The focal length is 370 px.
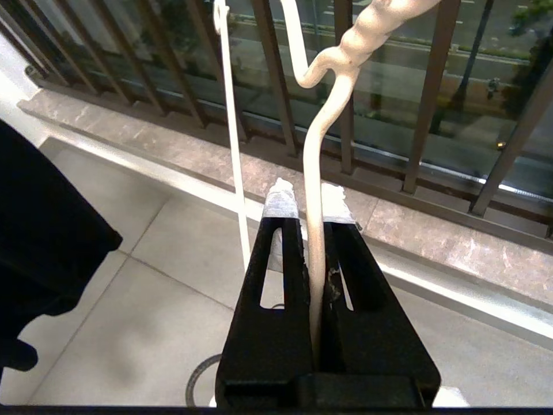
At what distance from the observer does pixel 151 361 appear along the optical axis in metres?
1.026

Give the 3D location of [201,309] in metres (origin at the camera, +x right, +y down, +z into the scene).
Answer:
(-0.216, 0.294, 1.067)

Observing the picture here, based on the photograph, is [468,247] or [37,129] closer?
[468,247]

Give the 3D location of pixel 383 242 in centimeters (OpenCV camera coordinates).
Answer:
(22.2, 7.4, 77.3)

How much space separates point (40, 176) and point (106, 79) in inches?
27.54

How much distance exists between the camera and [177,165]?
0.982 metres

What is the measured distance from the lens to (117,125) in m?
1.090

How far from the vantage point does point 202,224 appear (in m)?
1.194

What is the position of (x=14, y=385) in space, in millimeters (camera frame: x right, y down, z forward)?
(-781, 528, 1079)

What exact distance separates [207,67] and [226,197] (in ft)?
1.306

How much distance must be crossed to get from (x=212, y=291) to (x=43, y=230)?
647 mm

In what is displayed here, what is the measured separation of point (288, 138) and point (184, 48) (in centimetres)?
28.3

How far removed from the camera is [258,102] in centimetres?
81.7

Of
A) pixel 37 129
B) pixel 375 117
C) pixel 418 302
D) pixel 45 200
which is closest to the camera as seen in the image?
pixel 45 200

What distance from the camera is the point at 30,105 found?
1237 millimetres

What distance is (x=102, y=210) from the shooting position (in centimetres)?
131.3

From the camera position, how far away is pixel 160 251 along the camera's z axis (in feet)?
3.892

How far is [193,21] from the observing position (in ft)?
2.100

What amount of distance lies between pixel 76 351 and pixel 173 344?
313 mm

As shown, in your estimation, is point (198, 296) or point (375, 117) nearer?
point (375, 117)

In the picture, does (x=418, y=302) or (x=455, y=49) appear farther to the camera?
(x=418, y=302)

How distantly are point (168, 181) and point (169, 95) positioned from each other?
0.330m

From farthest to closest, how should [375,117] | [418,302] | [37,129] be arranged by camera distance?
[37,129], [418,302], [375,117]
